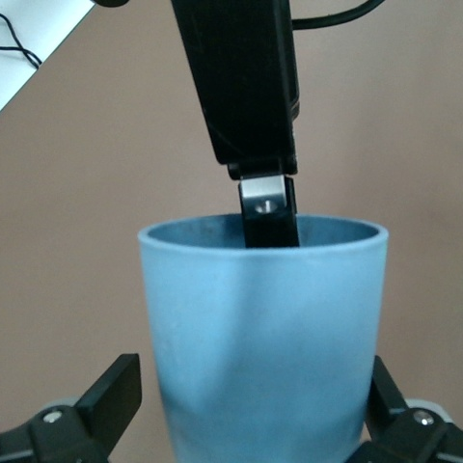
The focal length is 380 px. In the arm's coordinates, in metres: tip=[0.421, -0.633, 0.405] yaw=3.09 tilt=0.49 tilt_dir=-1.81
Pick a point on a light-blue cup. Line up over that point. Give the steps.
Light-blue cup: at (264, 333)
Where the gripper would land: (249, 376)
Error right in the image ≈ 0.003 m
Error up in the image ≈ 0.009 m
Image right, in the arm's axes = (cos(yaw), sin(yaw)) = (cos(3.09), sin(3.09)) = (-0.999, 0.052)
Image up, in the arm's axes = (-sin(yaw), cos(yaw)) = (-0.052, -0.999)
Move = error right × image right + error up × image up = 0.003 × (-0.999, 0.052) + 0.009 × (-0.052, -0.999) = (-0.003, -0.009) m
Target = tip + move = (0.421, -0.633) + (-0.003, -0.009) = (0.418, -0.642) m
Distance to move = √((-0.003)² + (-0.009)²) = 0.009 m
Lined up already (within 0.02 m)? 0.009 < 0.02, so yes
